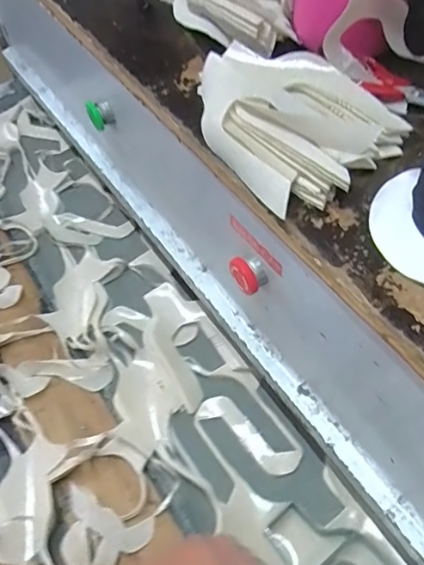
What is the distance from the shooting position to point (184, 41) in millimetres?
573

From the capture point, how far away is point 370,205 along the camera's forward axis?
15.47 inches

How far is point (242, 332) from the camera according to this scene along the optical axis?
58.4cm

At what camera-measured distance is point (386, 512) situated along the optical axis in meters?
0.459

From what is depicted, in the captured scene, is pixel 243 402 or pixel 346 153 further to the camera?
pixel 243 402

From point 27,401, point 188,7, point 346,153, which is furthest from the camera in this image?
point 27,401

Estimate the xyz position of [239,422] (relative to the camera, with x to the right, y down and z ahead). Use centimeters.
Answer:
(3.4, 17.1, 60.1)

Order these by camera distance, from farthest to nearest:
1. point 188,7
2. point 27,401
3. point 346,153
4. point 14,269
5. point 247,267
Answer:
point 14,269 > point 27,401 > point 188,7 > point 247,267 > point 346,153

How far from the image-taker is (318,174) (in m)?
0.388

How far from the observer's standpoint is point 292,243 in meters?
0.388

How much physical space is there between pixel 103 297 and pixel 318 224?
1.404 feet

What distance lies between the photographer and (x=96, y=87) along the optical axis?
3.306 feet

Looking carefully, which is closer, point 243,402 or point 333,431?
point 333,431

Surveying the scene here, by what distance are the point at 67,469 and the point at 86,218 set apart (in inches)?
16.15

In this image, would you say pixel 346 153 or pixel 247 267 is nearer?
pixel 346 153

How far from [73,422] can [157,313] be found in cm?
17.7

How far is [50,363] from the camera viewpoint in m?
0.677

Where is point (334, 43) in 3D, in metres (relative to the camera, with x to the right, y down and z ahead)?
(0.119, -0.230, 0.475)

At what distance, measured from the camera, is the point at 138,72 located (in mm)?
541

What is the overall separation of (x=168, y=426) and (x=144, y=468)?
0.053 metres

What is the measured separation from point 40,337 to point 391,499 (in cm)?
49.9

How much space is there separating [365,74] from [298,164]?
0.175 meters

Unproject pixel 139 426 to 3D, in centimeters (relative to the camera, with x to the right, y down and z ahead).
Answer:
(-8.7, 17.8, 61.3)
